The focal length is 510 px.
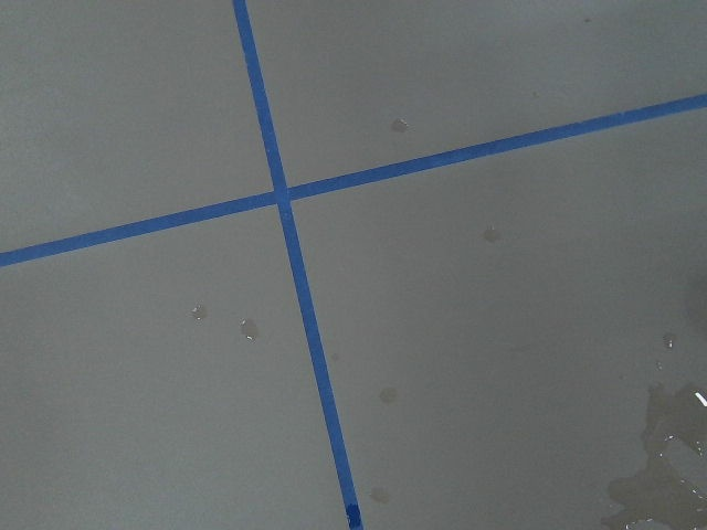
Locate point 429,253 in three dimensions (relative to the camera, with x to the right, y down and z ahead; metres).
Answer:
(0.057, -0.011, 0.390)

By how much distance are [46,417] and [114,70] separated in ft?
0.879

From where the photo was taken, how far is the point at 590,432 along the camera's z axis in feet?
1.275

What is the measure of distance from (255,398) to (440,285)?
163mm

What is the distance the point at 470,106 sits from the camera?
1.290ft

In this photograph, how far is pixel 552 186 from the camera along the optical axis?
393mm

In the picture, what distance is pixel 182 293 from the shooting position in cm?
38.7

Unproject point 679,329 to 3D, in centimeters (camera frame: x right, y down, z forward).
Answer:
(24.9, 4.7, 39.1)

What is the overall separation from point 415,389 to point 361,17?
28.7 centimetres

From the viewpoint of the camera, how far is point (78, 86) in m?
0.390

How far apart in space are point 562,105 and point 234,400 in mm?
336

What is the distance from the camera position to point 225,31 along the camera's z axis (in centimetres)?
39.2

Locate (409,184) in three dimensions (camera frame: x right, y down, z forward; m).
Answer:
(0.042, -0.063, 0.391)

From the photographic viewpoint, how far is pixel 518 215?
39.2cm

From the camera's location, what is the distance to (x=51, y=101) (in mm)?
389

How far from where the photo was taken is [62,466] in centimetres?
38.4

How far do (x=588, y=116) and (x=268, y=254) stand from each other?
26.6cm

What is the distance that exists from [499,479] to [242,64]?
0.370 meters
